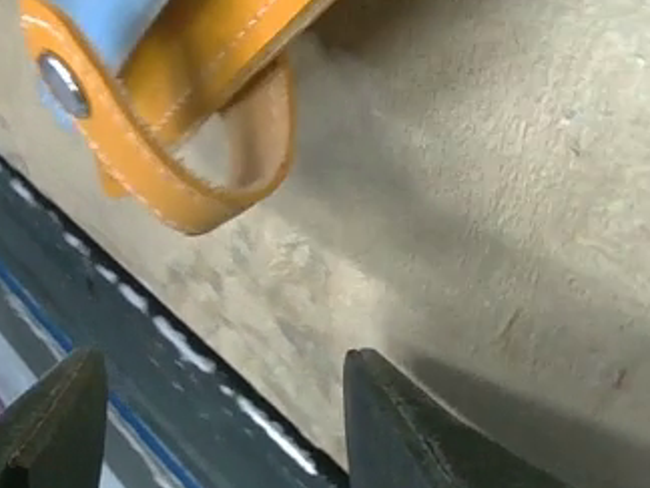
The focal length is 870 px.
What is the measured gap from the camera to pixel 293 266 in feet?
0.558

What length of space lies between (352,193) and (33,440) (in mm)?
69

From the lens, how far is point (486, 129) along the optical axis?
11.7 centimetres

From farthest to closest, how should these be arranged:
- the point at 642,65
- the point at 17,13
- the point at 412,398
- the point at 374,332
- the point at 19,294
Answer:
the point at 19,294
the point at 17,13
the point at 374,332
the point at 412,398
the point at 642,65

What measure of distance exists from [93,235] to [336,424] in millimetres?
108

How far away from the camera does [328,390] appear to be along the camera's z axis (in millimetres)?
181

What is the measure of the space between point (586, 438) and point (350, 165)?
54 millimetres

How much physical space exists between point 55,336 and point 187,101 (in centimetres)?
21.9

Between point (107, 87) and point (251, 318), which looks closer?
point (107, 87)

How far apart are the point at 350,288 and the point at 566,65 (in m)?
0.066

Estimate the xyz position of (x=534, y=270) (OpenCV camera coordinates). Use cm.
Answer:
(2.8, 0.4, 12.1)

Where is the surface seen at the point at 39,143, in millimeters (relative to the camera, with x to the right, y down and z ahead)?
(-87, -30, 257)

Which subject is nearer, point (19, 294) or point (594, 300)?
point (594, 300)

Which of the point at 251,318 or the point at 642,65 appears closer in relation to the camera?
the point at 642,65

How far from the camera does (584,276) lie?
11.5 cm

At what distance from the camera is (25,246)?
0.310m

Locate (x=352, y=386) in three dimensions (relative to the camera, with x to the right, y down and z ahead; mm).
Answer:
(4, 23, 142)

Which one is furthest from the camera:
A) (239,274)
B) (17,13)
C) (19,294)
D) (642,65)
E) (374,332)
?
(19,294)

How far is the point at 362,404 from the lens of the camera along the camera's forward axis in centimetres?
12.9

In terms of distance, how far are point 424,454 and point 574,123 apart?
4.2 centimetres

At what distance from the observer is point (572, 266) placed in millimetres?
115

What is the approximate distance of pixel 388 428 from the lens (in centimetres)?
11.0

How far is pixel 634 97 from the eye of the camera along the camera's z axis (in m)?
0.098
